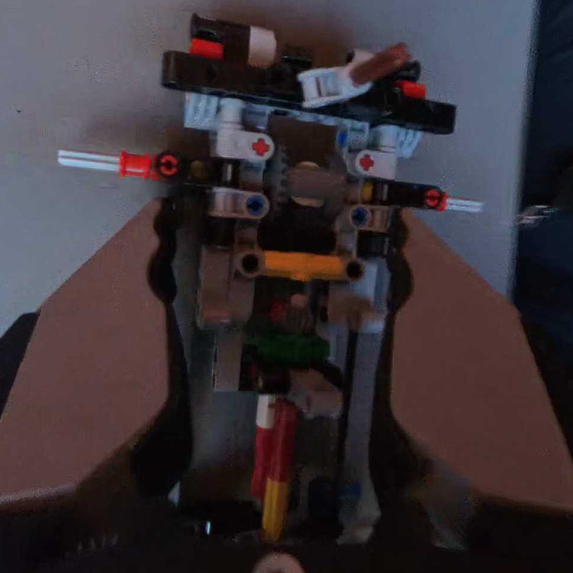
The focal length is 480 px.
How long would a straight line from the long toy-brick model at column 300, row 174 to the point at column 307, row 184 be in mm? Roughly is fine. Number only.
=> 4
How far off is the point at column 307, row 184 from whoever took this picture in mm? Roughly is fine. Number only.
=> 136
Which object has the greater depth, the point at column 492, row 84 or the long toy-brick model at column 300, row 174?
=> point at column 492, row 84
